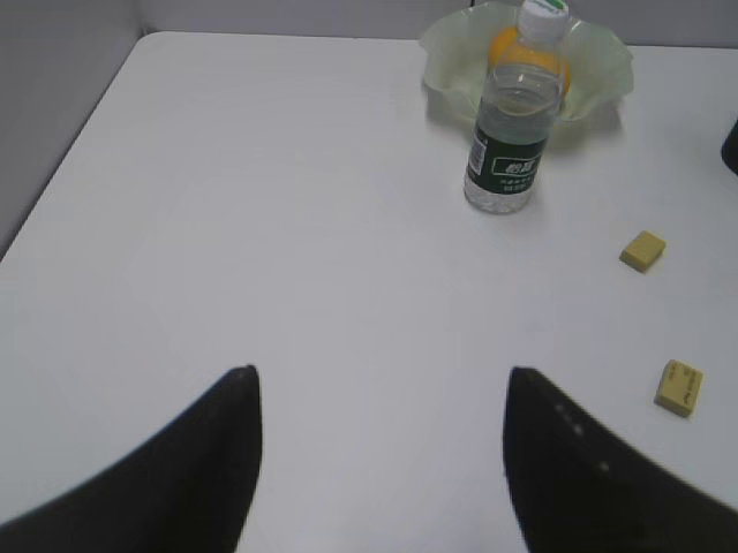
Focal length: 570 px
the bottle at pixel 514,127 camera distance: 430 millimeters
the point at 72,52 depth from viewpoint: 550 millimeters
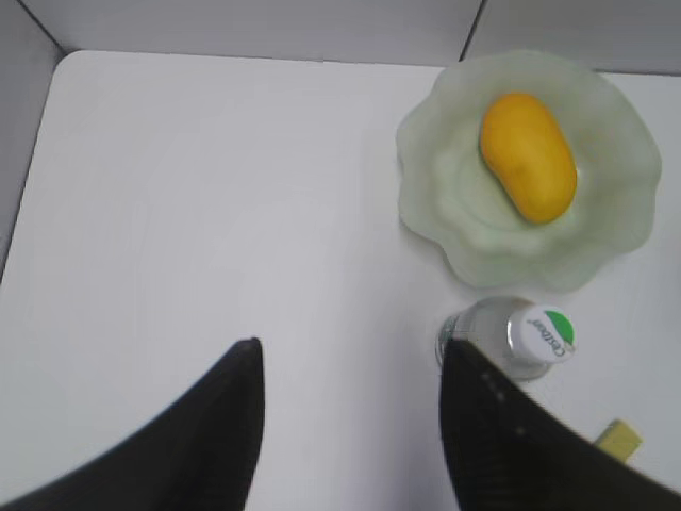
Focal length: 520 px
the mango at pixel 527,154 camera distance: 433 millimeters
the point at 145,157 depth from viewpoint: 484 millimeters
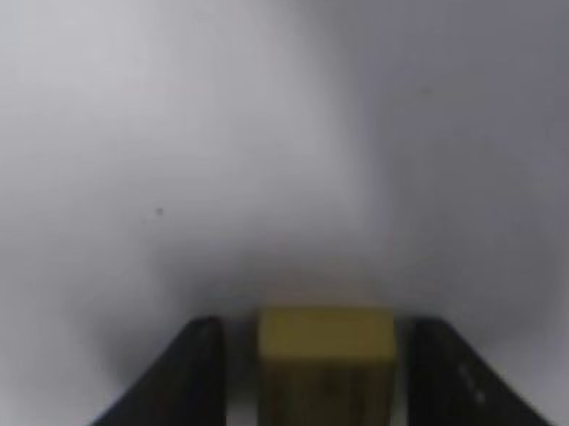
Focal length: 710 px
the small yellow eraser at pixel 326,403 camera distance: 113 millimeters
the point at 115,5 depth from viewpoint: 92 millimeters
